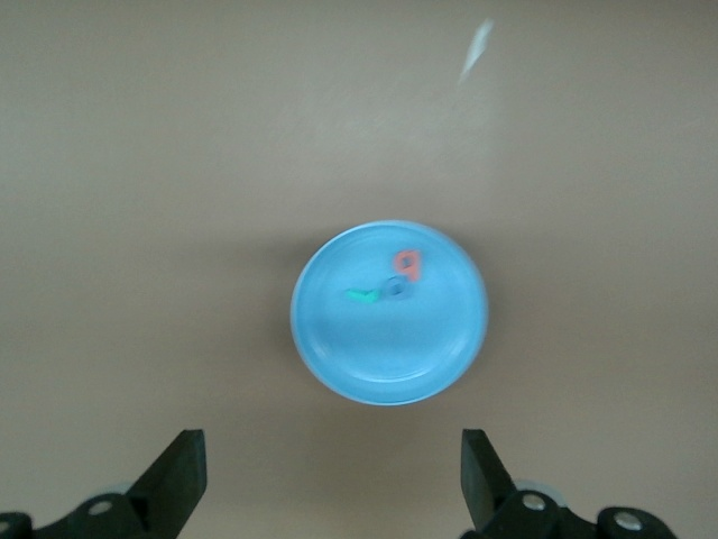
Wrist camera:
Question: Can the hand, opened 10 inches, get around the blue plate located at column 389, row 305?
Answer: yep

